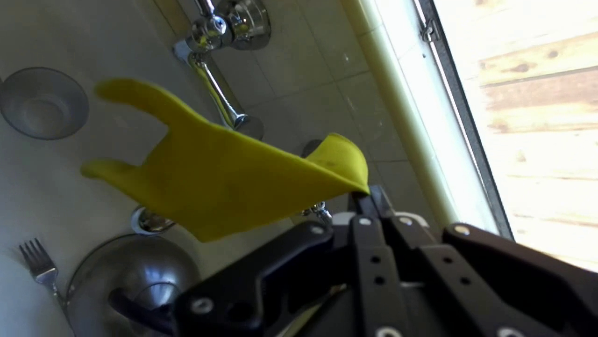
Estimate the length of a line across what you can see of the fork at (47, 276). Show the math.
Real size ≈ 11.8 cm
Edges: (25, 242), (66, 306)
Apparent size = √((66 - 25)² + (306 - 242)²) = 76 px
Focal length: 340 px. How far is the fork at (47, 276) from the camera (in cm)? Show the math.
Depth = focal length · real size / apparent size = 340 · 11.8 / 76 = 52.8 cm
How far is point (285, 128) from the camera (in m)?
0.484
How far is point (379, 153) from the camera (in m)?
0.399
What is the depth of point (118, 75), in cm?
57.2
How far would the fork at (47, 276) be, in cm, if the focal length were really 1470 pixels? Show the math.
Depth = focal length · real size / apparent size = 1470 · 11.8 / 76 = 228.2 cm
